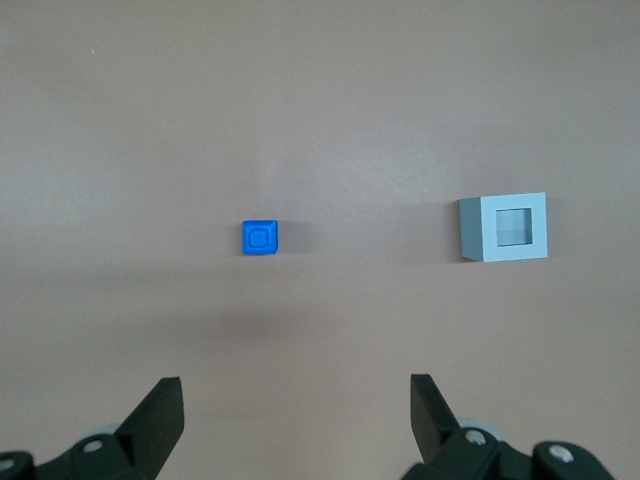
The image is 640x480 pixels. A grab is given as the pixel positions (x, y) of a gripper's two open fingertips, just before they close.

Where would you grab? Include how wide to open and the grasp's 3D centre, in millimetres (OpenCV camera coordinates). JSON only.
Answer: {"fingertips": [[239, 237], [285, 236]], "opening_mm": 66, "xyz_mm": [-88, -5, 546]}

